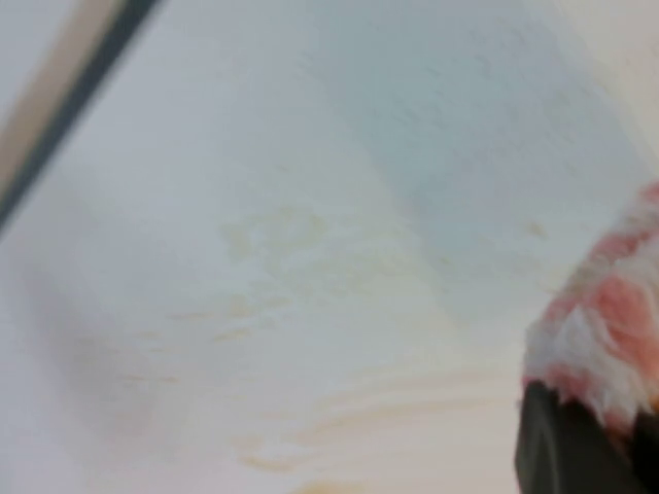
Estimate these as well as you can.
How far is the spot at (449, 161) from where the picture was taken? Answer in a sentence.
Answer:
It's 33.0 cm away.
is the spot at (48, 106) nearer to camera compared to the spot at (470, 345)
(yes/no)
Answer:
no
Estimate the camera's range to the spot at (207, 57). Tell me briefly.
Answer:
41.5 cm from the camera.
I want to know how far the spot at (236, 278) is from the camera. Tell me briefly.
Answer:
About 37.9 cm.
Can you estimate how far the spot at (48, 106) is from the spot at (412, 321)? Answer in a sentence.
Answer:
I get 34.6 cm.
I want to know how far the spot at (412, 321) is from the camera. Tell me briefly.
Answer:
About 31.5 cm from the camera.
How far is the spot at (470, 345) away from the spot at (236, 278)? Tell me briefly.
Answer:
Roughly 15.0 cm in a straight line.
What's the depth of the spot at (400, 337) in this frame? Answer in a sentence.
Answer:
I'd say 31.5 cm.
